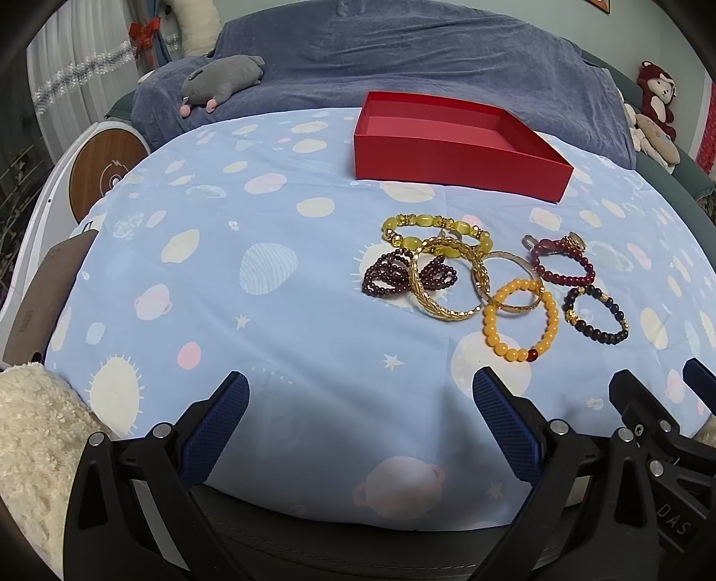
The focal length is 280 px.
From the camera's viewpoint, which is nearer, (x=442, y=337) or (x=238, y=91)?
(x=442, y=337)

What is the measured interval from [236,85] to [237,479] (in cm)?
129.7

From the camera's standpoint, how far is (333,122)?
1.299ft

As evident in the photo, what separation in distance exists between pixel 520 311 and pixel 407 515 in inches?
5.45

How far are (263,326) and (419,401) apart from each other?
0.329ft

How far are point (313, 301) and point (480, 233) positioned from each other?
5.59 inches

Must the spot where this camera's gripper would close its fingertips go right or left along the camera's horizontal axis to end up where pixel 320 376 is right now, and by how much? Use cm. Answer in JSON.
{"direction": "left", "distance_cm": 2.0}

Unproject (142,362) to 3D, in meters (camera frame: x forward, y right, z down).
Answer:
(0.142, -0.148, 0.049)

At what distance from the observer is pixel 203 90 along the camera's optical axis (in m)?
0.748

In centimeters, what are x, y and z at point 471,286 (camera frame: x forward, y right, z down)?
(17.6, 7.7, -0.3)

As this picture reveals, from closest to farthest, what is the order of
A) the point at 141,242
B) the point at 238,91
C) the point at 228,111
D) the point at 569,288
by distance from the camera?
the point at 569,288, the point at 141,242, the point at 228,111, the point at 238,91

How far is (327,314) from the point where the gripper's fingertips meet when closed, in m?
0.044

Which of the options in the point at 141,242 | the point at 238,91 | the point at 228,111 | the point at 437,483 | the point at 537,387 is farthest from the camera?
the point at 238,91

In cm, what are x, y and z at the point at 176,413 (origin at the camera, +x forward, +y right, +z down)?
(12.3, -10.6, 7.1)

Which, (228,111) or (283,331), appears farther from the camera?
(228,111)

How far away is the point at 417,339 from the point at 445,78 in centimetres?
123.2

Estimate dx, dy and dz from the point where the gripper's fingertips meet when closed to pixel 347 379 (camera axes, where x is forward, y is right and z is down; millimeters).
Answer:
(9, -6, 12)

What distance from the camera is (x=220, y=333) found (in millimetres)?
157

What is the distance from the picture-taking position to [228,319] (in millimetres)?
164

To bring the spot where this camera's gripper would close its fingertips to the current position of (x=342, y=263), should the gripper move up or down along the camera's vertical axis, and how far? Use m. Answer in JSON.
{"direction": "up", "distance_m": 0.054}

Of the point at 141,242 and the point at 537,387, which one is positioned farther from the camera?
the point at 141,242

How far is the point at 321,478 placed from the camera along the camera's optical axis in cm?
10.7

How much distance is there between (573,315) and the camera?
0.152 meters

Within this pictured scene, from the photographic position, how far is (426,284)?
0.577 ft

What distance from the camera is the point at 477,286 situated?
0.173 m

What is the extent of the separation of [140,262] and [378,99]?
0.417m

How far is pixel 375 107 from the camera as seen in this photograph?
389 mm
